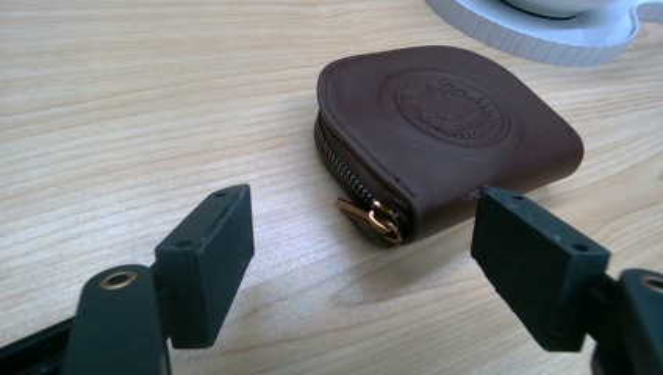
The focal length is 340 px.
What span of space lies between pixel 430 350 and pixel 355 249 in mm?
42

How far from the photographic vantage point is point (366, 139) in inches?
4.74

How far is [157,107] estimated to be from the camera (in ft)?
0.51

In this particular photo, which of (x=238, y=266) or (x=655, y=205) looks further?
(x=655, y=205)

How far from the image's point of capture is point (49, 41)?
172mm

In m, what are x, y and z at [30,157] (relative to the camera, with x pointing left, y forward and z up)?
(0.117, 0.131, 0.012)

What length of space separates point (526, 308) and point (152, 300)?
3.01 inches

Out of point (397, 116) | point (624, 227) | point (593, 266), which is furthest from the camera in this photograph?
point (624, 227)

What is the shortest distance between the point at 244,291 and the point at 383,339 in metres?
0.05

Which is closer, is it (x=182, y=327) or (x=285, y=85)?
(x=182, y=327)

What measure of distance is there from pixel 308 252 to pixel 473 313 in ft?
0.21

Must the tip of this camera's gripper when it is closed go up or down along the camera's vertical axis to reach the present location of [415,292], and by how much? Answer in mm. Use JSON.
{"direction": "down", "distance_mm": 32}

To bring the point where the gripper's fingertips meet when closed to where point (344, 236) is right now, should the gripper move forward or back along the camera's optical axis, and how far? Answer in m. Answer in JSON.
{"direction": "forward", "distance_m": 0.019}

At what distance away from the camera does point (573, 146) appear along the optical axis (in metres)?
0.14

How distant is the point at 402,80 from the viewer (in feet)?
0.48

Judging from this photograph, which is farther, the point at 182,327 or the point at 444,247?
the point at 444,247

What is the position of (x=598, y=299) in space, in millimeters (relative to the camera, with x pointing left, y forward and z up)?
(-50, 62, -21)

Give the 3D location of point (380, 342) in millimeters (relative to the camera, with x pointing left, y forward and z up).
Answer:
(-17, 110, -51)

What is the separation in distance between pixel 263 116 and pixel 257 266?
76 millimetres

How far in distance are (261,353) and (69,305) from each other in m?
0.06

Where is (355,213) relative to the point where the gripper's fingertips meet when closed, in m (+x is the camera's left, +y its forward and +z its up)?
(0.001, 0.015, -0.003)

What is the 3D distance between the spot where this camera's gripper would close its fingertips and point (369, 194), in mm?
6

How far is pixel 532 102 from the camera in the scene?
15.4cm

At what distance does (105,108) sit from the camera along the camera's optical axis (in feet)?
0.50

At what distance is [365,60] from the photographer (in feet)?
0.49

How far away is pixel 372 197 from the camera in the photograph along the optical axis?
11.6 cm

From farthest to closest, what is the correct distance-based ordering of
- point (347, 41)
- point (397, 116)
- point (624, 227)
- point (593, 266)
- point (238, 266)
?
point (347, 41) > point (624, 227) > point (397, 116) > point (238, 266) > point (593, 266)
